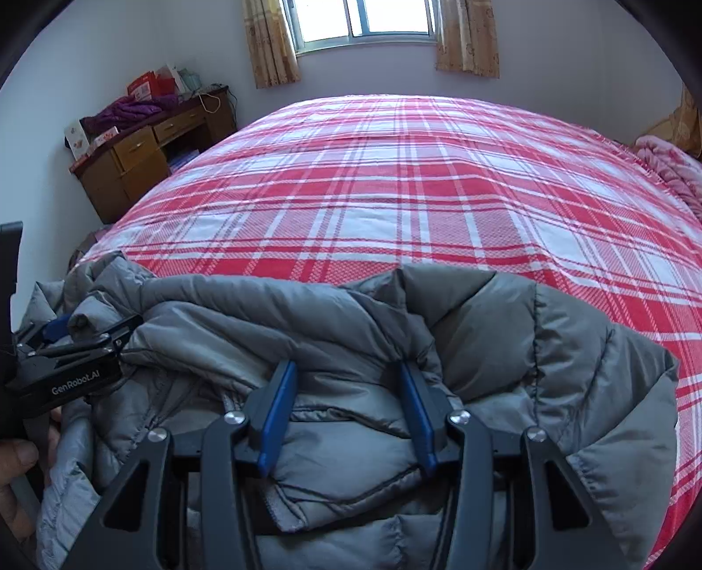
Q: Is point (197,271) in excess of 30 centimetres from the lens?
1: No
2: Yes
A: 1
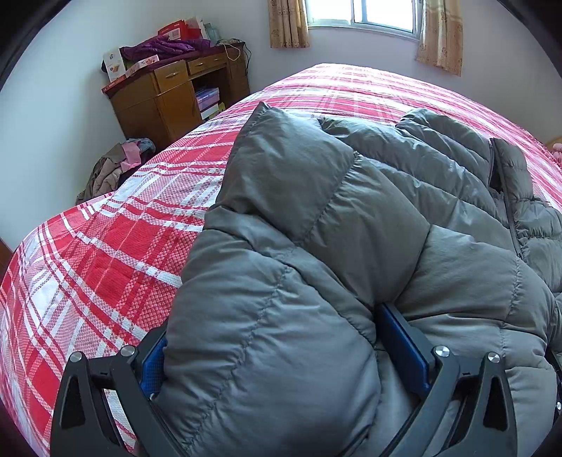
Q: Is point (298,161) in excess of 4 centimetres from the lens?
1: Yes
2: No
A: 1
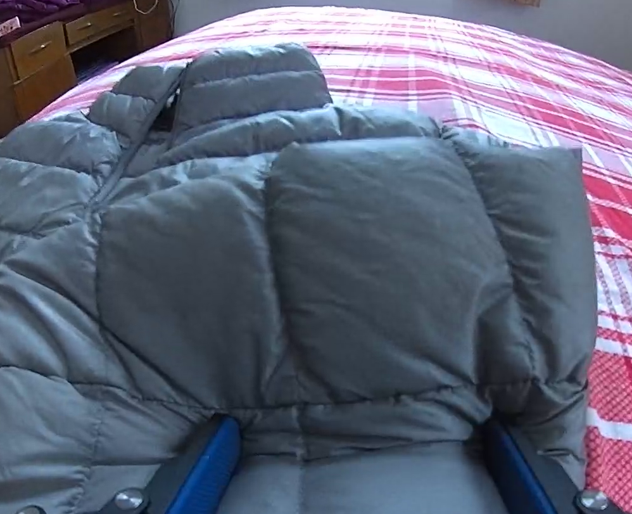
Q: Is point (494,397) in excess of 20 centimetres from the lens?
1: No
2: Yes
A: 1
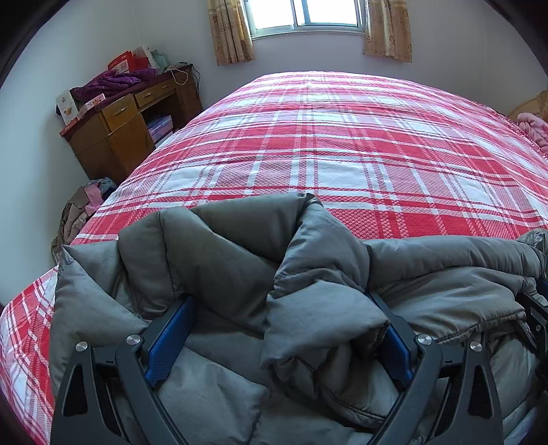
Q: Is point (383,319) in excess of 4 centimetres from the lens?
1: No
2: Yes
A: 2
